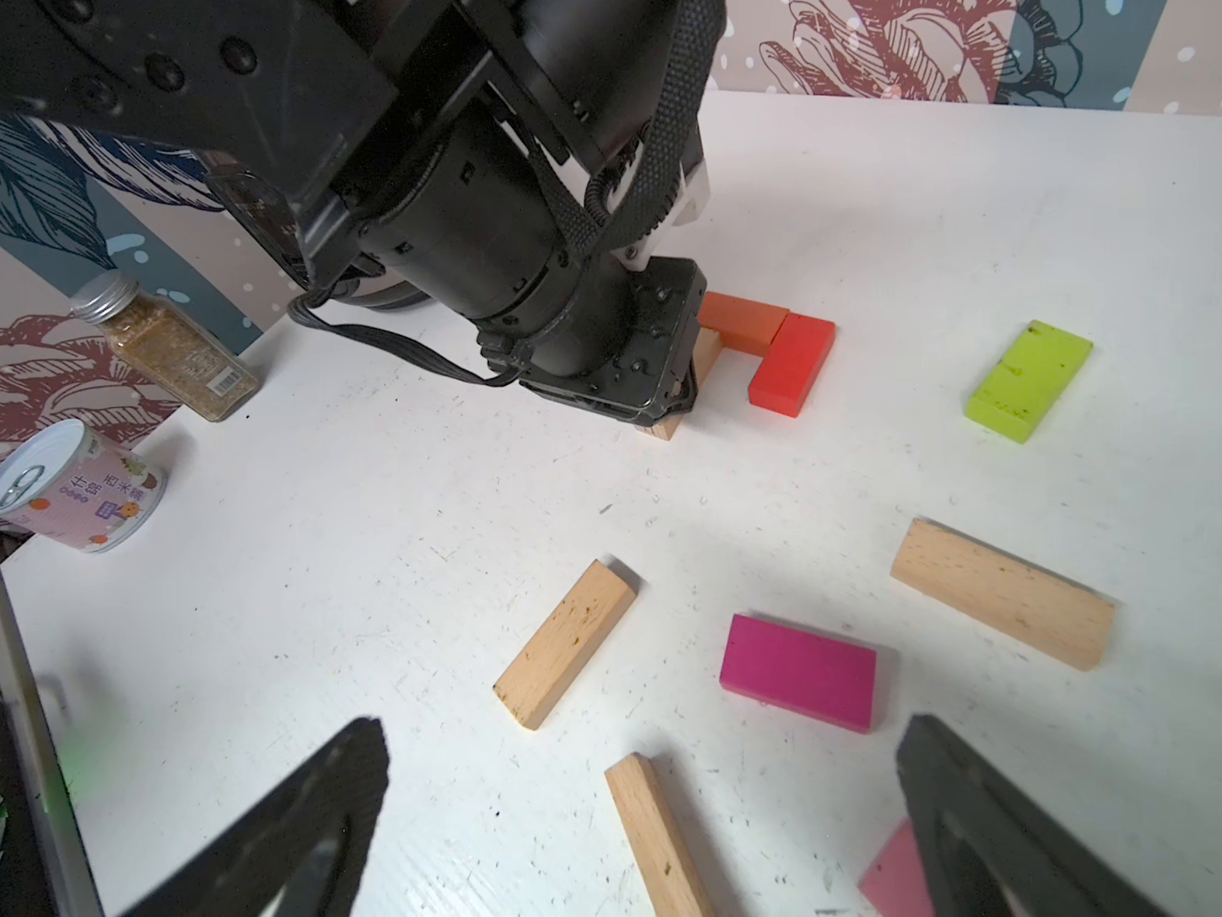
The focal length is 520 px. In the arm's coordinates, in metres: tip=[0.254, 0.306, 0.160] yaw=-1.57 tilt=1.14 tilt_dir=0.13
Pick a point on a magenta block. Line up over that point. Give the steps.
Magenta block: at (798, 670)
Where the gripper would land: (745, 820)
Gap right in the image ≈ 0.029 m
Gap up in the image ≈ 0.047 m
Image right, in the arm's axes = (cos(yaw), sin(yaw)) = (cos(-1.57), sin(-1.57)) = (0.001, -1.000)
Image up, in the arm's axes = (-sin(yaw), cos(yaw)) = (1.000, 0.001)
Move = gap right × image right + gap up × image up = 0.029 × (0.001, -1.000) + 0.047 × (1.000, 0.001) = (0.047, -0.029) m
Goal = tip + move = (0.254, 0.306) + (0.047, -0.029) = (0.301, 0.277) m
Distance to move = √(0.047² + (-0.029)²) = 0.055 m
Lined up already (within 0.02 m)? 0.055 ≥ 0.02, so no
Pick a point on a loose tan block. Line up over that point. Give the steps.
Loose tan block: at (658, 832)
Where the gripper would land: (745, 820)
Gap right in the image ≈ -0.029 m
Gap up in the image ≈ -0.005 m
Image right, in the arm's axes = (cos(yaw), sin(yaw)) = (cos(-1.57), sin(-1.57)) = (0.001, -1.000)
Image up, in the arm's axes = (-sin(yaw), cos(yaw)) = (1.000, 0.001)
Move = gap right × image right + gap up × image up = -0.029 × (0.001, -1.000) + (-0.005) × (1.000, 0.001) = (-0.005, 0.029) m
Goal = tip + move = (0.254, 0.306) + (-0.005, 0.029) = (0.249, 0.335) m
Distance to move = √((-0.005)² + 0.029²) = 0.029 m
Lined up already (within 0.02 m)? 0.029 ≥ 0.02, so no
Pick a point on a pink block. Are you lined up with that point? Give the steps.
Pink block: at (900, 873)
Where the gripper would land: (745, 820)
Gap right in the image ≈ 0.053 m
Gap up in the image ≈ -0.016 m
Image right, in the arm's axes = (cos(yaw), sin(yaw)) = (cos(-1.57), sin(-1.57)) = (0.001, -1.000)
Image up, in the arm's axes = (-sin(yaw), cos(yaw)) = (1.000, 0.001)
Move = gap right × image right + gap up × image up = 0.053 × (0.001, -1.000) + (-0.016) × (1.000, 0.001) = (-0.016, -0.053) m
Goal = tip + move = (0.254, 0.306) + (-0.016, -0.053) = (0.238, 0.253) m
Distance to move = √((-0.016)² + (-0.053)²) = 0.055 m
Lined up (within 0.02 m)? 0.055 ≥ 0.02, so no
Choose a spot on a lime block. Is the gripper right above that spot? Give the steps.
Lime block: at (1030, 381)
Where the gripper would land: (745, 820)
Gap right in the image ≈ 0.162 m
Gap up in the image ≈ 0.167 m
Image right, in the arm's axes = (cos(yaw), sin(yaw)) = (cos(-1.57), sin(-1.57)) = (0.001, -1.000)
Image up, in the arm's axes = (-sin(yaw), cos(yaw)) = (1.000, 0.001)
Move = gap right × image right + gap up × image up = 0.162 × (0.001, -1.000) + 0.167 × (1.000, 0.001) = (0.167, -0.162) m
Goal = tip + move = (0.254, 0.306) + (0.167, -0.162) = (0.421, 0.144) m
Distance to move = √(0.167² + (-0.162)²) = 0.233 m
Lined up (within 0.02 m)? 0.233 ≥ 0.02, so no
